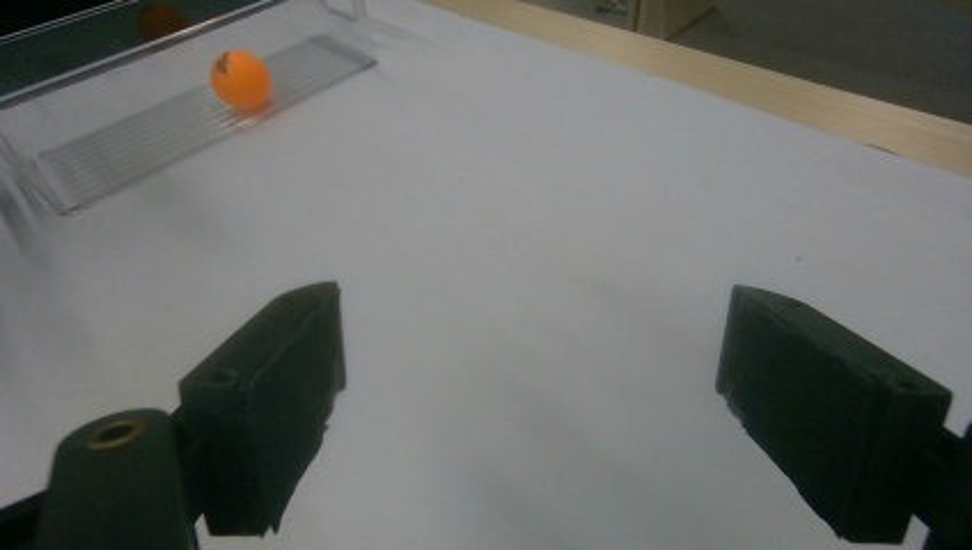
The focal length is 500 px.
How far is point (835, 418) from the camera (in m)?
0.068
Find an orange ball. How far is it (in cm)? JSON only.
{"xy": [241, 79], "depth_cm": 35.0}
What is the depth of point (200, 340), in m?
0.239
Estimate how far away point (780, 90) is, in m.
0.388
